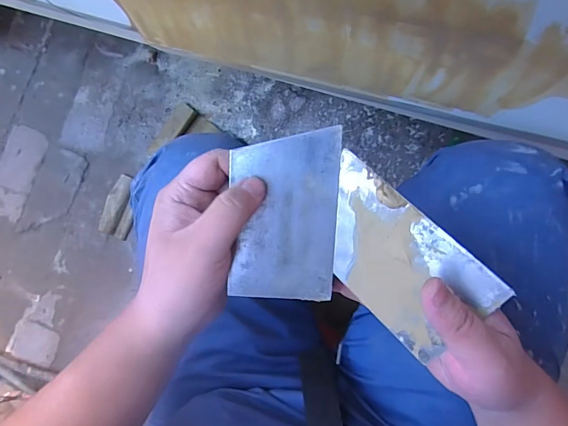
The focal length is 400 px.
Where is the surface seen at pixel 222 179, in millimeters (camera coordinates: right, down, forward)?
(-42, -23, 275)

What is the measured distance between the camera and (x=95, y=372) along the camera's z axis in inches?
10.98

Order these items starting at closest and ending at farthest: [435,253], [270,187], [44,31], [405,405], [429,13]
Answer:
[435,253], [270,187], [429,13], [405,405], [44,31]

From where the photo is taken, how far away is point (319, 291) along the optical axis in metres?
0.287

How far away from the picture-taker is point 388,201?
248 mm

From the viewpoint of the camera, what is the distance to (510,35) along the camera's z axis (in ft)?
0.987

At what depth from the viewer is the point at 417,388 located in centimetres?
34.4

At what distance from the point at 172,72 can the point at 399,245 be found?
30.81 inches

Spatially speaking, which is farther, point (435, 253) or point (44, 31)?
point (44, 31)

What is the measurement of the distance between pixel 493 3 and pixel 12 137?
3.449 ft

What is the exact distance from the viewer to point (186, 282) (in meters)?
0.242

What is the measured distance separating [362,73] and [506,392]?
0.321m

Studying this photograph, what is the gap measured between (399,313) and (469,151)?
17.1 cm

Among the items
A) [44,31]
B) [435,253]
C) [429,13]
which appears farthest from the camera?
[44,31]

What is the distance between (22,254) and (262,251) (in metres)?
0.875

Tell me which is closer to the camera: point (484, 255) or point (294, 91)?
point (484, 255)

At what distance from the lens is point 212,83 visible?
87.4 centimetres

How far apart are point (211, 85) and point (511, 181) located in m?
0.703

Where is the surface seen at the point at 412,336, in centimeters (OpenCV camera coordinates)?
(8.3, 8.0, 25.8)

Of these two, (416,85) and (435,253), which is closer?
(435,253)

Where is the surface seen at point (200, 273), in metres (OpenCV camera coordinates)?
(-0.051, 0.036, 0.240)

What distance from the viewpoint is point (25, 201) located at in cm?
93.0

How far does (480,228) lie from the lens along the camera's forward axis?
31.8cm
